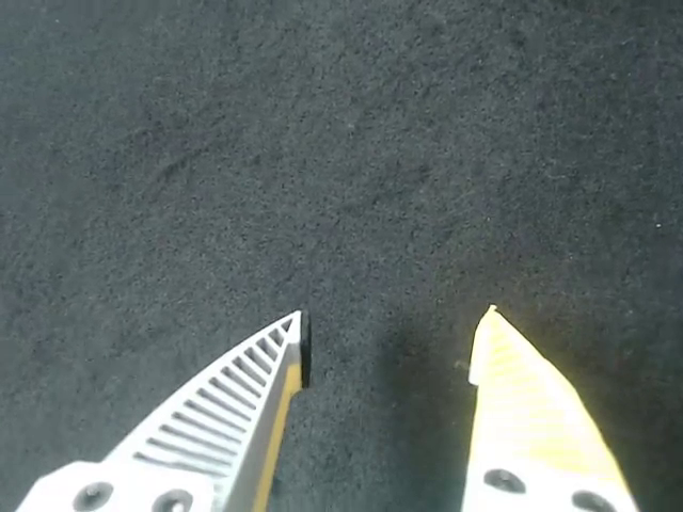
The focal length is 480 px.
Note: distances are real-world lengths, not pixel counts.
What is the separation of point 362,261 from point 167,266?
0.070m

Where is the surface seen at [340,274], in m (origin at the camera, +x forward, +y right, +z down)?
(0.157, 0.004, 0.008)

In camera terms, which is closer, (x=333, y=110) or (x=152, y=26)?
(x=333, y=110)

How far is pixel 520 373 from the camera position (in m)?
0.103

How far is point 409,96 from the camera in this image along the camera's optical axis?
0.540ft

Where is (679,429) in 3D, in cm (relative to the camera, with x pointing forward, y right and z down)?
(12.7, 9.2, 4.7)

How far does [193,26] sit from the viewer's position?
191mm

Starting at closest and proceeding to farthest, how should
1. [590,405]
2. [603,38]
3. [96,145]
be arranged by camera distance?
[590,405]
[603,38]
[96,145]

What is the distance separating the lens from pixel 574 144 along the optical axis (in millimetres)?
149

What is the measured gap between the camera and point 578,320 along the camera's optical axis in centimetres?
13.8

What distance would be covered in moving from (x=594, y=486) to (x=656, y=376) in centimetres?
7.7

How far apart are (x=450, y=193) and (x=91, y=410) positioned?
14.1 cm

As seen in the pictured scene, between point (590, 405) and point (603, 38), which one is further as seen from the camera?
point (603, 38)

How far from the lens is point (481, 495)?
71 mm

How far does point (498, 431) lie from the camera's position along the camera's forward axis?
0.292 feet

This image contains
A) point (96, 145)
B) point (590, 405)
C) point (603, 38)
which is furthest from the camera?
point (96, 145)

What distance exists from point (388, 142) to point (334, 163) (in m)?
0.020

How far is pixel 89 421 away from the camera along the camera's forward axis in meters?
0.166

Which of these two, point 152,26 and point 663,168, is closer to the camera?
point 663,168

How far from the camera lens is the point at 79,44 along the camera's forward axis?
0.203m

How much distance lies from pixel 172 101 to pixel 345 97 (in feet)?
0.222

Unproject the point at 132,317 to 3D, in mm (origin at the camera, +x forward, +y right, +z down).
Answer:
(171, -69, 24)
